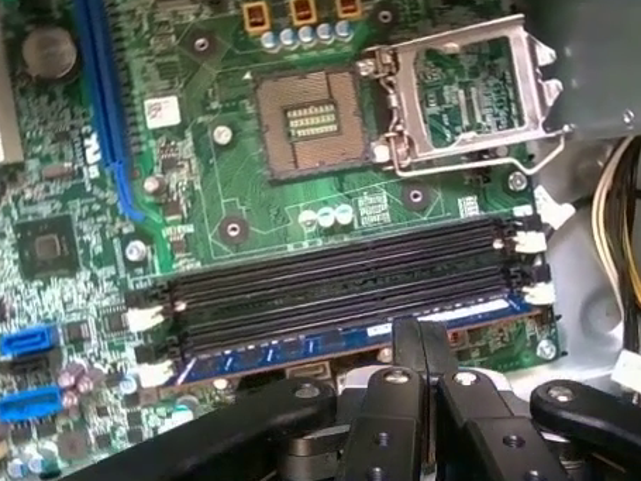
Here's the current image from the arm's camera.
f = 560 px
the square processor socket located at (312, 120) breadth:
4.0 centimetres
